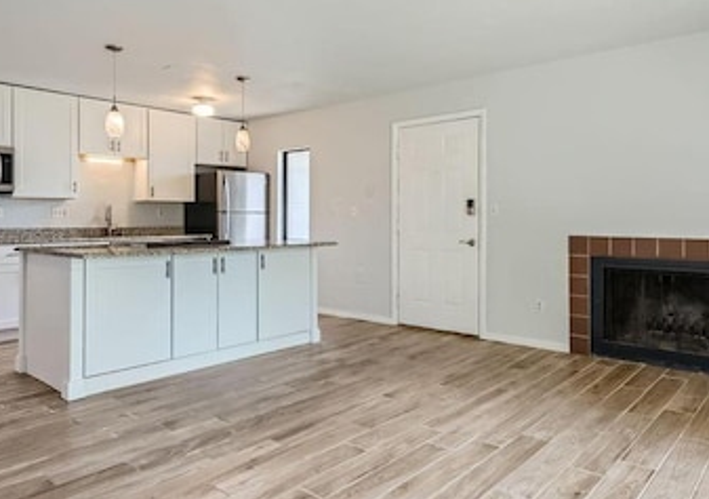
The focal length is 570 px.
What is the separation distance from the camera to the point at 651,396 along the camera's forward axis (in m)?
3.55

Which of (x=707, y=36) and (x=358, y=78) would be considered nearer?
(x=707, y=36)

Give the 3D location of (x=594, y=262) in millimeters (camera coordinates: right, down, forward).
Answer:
(1867, 92, 4491)

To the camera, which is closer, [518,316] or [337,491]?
[337,491]

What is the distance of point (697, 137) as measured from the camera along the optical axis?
4000mm

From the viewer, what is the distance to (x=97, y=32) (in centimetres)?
378

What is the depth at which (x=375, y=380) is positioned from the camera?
12.7 feet

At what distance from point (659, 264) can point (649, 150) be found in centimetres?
84

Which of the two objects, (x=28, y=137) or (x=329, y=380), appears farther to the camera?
(x=28, y=137)

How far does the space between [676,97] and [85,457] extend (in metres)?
4.33

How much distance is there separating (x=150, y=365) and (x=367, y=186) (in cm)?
306

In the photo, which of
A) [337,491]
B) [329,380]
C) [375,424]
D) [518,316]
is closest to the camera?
[337,491]

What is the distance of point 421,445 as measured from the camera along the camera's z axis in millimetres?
2773

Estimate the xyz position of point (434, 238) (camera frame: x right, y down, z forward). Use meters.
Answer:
(0.76, -0.11, 5.50)

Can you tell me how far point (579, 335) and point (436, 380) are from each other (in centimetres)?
141

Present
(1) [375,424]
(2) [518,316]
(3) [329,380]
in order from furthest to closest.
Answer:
(2) [518,316], (3) [329,380], (1) [375,424]

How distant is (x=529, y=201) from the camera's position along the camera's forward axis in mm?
4823

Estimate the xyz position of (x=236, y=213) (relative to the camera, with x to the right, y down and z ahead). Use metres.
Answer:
(-1.38, -0.42, 6.55)

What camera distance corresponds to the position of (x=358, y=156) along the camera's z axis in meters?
6.09

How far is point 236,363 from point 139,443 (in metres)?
1.53

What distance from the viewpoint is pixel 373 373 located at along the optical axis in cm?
404

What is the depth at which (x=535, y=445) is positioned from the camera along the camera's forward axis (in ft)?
9.15

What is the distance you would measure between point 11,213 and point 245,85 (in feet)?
8.87
